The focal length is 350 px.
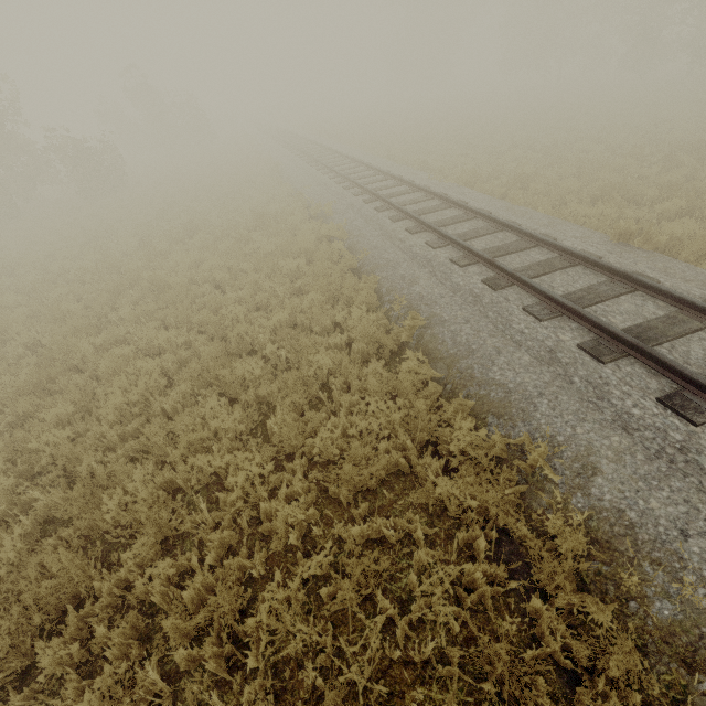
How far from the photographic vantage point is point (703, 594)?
3.01 m

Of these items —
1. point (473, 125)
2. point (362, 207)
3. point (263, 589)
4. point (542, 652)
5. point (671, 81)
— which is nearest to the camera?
point (542, 652)

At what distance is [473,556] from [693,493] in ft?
7.59

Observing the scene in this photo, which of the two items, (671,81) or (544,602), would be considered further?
(671,81)

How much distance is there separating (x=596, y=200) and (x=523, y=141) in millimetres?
8829

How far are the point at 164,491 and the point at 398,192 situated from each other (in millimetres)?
11900

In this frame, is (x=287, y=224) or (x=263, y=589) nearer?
(x=263, y=589)

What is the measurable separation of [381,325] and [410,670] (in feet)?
17.3

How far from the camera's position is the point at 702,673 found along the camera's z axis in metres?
2.79

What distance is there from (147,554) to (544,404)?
17.8ft

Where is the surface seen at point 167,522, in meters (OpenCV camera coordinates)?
(-2.29, 2.08, 4.34)

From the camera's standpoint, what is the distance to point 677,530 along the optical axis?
337cm

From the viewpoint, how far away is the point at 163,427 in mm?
5914

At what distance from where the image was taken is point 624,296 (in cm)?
616

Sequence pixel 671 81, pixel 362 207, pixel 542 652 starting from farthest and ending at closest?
pixel 671 81
pixel 362 207
pixel 542 652

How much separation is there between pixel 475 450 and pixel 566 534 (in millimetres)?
1266

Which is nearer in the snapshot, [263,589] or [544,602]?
[544,602]

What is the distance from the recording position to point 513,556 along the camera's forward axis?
3875mm

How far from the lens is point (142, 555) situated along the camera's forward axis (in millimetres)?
4023

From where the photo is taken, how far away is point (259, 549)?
426 cm

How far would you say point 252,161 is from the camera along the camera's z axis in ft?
79.4

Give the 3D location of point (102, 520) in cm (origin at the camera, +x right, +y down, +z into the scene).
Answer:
(-326, 217, 459)
